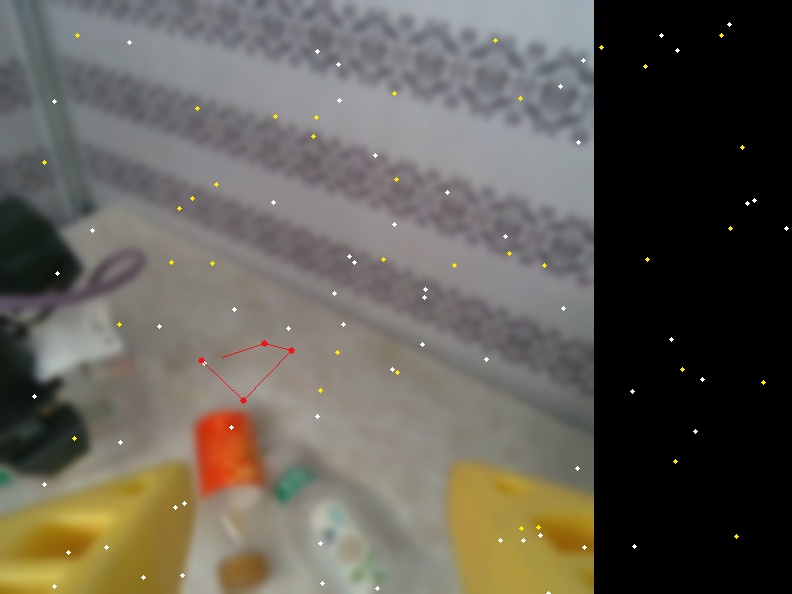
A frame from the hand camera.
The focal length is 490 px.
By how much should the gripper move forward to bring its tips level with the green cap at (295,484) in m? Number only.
0.255
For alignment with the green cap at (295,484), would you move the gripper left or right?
left
